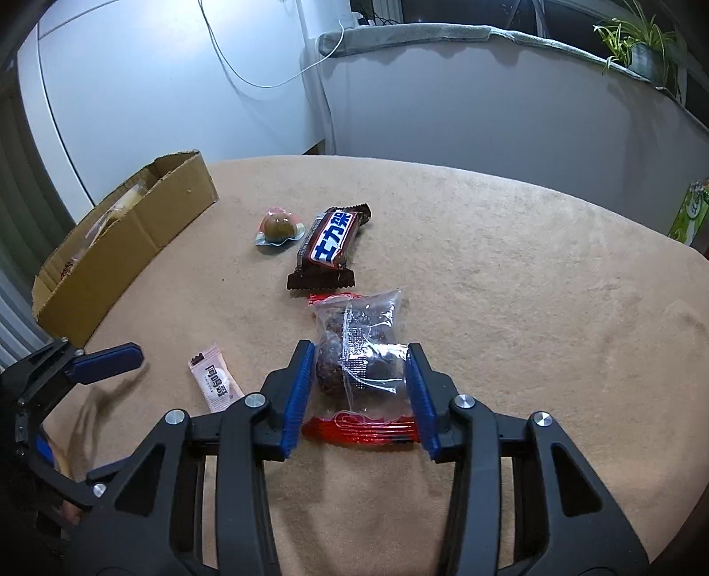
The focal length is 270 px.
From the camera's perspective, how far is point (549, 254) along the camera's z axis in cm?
16.2

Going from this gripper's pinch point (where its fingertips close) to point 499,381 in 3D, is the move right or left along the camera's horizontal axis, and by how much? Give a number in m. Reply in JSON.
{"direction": "right", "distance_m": 0.070}

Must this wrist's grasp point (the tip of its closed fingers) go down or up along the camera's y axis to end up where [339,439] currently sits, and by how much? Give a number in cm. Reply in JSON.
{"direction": "down", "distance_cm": 2.9}

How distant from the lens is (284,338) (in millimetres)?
146

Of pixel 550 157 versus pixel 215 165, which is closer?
pixel 215 165

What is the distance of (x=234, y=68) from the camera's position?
391 millimetres

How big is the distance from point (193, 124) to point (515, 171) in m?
0.715

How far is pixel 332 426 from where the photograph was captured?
4.00 inches

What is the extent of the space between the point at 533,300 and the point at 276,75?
0.683 meters

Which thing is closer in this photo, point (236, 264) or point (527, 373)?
point (527, 373)

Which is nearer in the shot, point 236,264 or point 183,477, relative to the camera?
point 183,477

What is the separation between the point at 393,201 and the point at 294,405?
0.607ft

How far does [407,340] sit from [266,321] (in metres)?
0.081

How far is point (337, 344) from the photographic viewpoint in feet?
0.360

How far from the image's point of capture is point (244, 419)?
6.4cm

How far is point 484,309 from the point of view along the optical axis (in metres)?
0.144

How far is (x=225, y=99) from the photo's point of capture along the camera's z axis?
16.11 inches

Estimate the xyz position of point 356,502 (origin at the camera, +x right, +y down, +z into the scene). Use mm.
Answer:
(1, 93, 90)

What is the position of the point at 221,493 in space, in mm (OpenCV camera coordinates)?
(-27, 43, 39)

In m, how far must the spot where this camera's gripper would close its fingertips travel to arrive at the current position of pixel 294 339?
0.038

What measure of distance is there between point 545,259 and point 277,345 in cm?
18.4

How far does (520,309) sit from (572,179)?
2.048ft

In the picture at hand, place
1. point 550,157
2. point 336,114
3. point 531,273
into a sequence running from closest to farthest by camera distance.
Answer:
point 531,273, point 550,157, point 336,114

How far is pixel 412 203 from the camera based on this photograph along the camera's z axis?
0.706ft

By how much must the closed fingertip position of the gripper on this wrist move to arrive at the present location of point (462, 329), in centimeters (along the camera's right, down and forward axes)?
(5.7, -1.2, 1.0)

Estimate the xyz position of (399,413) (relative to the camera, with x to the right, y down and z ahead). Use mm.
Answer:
(18, 51, 99)

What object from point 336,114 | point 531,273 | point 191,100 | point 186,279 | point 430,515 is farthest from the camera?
point 336,114
